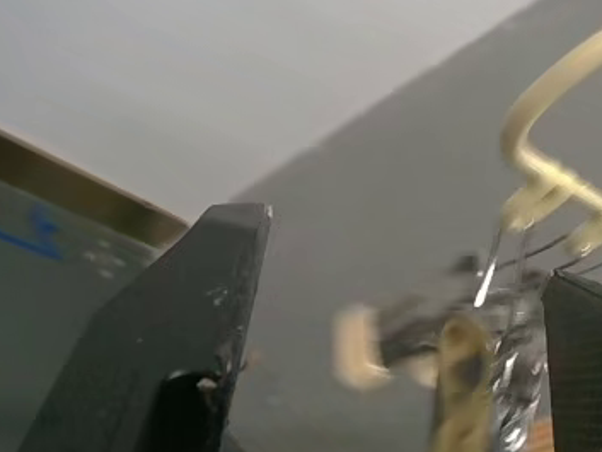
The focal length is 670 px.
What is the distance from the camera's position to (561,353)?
94 millimetres

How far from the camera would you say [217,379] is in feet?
0.215

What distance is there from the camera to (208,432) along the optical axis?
67mm

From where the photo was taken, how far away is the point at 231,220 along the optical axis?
8.8cm

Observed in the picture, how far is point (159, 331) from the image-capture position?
0.228 ft

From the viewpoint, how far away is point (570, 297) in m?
0.094

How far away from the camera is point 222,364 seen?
0.067 m
